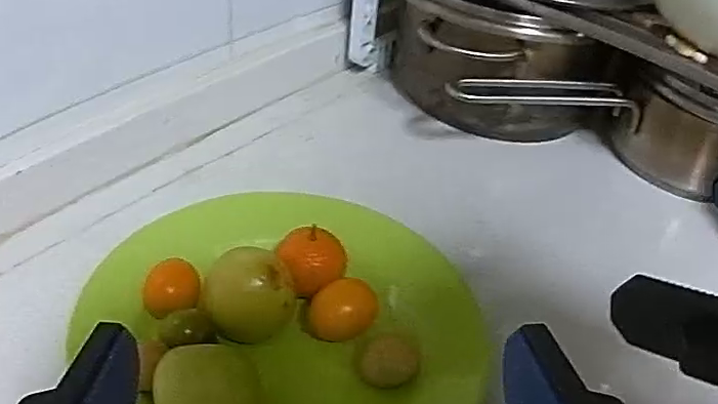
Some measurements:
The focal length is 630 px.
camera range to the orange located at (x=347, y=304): 32 centimetres
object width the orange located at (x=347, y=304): 4 centimetres
